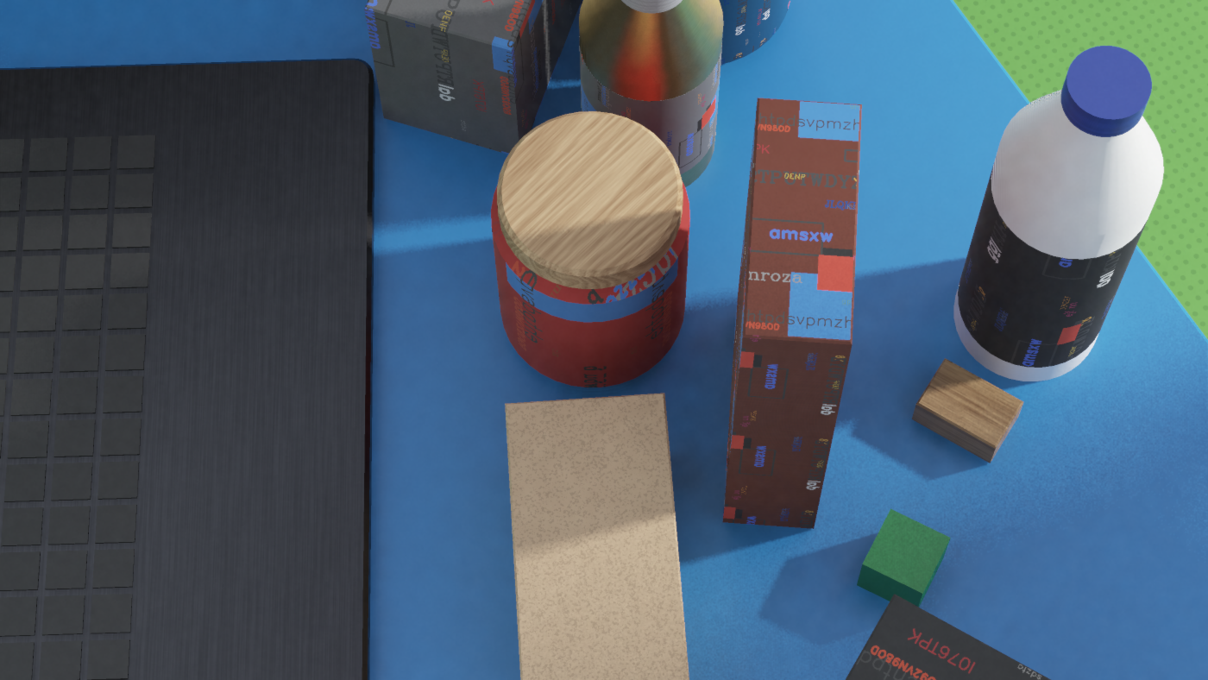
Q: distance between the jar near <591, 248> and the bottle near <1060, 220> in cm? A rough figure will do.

Around 18 centimeters

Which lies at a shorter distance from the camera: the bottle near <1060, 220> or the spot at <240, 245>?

The bottle near <1060, 220>

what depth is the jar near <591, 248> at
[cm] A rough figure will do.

Around 95 centimeters

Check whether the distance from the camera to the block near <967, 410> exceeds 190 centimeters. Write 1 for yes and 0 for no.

0

